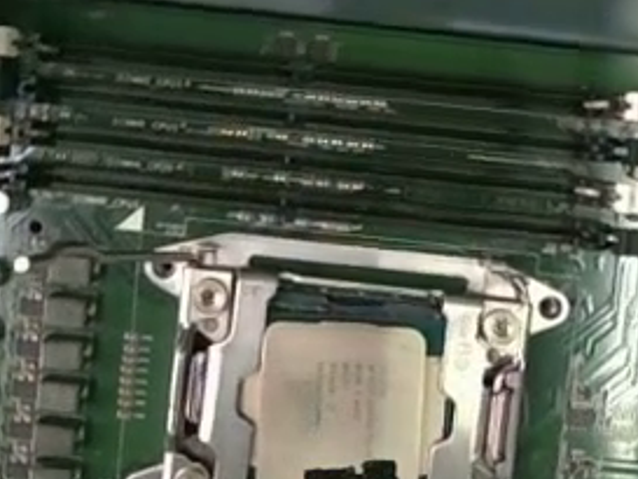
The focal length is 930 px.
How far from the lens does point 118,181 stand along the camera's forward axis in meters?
0.224

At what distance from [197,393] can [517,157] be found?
9.5 centimetres

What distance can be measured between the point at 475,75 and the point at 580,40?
0.083 feet

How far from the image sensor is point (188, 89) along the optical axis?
22.0 centimetres

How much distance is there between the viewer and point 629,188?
20.8 cm

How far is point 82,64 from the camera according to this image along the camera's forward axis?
0.218m

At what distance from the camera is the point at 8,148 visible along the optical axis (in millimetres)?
214

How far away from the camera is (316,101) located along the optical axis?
0.221 meters

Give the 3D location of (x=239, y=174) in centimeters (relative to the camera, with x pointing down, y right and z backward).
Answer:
(-1.6, -1.9, -22.3)

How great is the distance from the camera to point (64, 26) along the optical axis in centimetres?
21.8

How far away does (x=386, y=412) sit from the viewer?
0.223 meters

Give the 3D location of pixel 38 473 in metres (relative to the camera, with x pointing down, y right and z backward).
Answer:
(0.055, -0.067, -0.226)

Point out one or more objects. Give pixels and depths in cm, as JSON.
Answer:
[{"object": "cpu", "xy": [347, 393], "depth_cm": 22.2}, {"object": "cover", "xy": [192, 398], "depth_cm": 22.5}]

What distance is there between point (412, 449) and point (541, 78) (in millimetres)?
93

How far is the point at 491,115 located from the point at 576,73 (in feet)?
0.074
